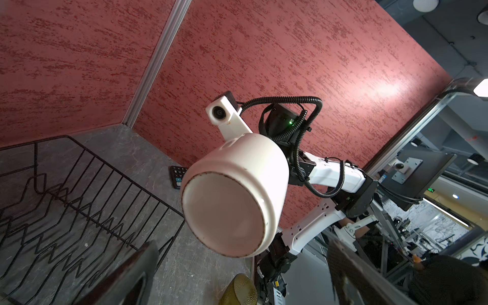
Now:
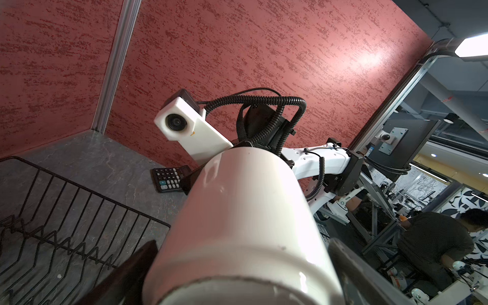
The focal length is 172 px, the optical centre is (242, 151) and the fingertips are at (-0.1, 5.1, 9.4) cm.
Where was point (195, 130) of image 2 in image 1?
[231, 121]
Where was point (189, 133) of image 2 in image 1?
[226, 122]
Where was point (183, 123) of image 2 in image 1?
[223, 114]
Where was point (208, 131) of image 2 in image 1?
[239, 123]
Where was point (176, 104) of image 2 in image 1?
[221, 100]
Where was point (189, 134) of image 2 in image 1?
[226, 123]
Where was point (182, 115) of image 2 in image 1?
[223, 108]
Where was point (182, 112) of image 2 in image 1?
[224, 107]
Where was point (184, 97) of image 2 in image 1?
[228, 96]
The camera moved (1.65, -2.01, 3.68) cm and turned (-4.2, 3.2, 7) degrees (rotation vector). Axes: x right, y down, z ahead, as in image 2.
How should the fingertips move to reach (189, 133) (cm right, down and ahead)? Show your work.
Match in image 1: (226, 122)
Lens distortion: small
With the camera's turn undone = (226, 122) rotated by (4.2, -3.2, -7) degrees = (212, 111)
Disparity in x = 212 - 189 = 23 px
Pixels from centre = 212 - 242 = -30 px
Depth = (focal length · move right - pixels from centre · move ahead) / disparity = (172 · 1.65 - (-30) · 3.68) / 23 = (283.8 - (-110.4)) / 23 = 394.2 / 23 = 17.1 cm
Right of the camera = (x - centre x) · depth / focal length = (189 - 242) · 17.1 / 172 = -5.3 cm
Down from the camera = (y - centre y) · depth / focal length = (133 - 151) · 17.1 / 172 = -1.8 cm
From the fingertips = (right, down, depth) - fingertips = (-5.3, -1.8, 17.1) - (-0.1, 5.1, 9.4) = (-5.2, -6.9, 7.7) cm
Is that point where the fingertips would close? no
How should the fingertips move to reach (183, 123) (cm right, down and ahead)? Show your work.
Match in image 1: (223, 114)
Lens distortion: small
With the camera's turn undone = (223, 114) rotated by (4.2, -3.2, -7) degrees = (207, 104)
Disparity in x = 207 - 183 = 24 px
Pixels from centre = 207 - 242 = -35 px
Depth = (focal length · move right - pixels from centre · move ahead) / disparity = (172 · 1.65 - (-35) · 3.68) / 24 = (283.8 - (-128.8)) / 24 = 412.6 / 24 = 17.2 cm
Right of the camera ≈ -5.8 cm
Down from the camera ≈ -2.6 cm
From the fingertips = (right, down, depth) - fingertips = (-5.8, -2.6, 17.2) - (-0.1, 5.1, 9.4) = (-5.7, -7.7, 7.8) cm
Is that point where the fingertips would close? no
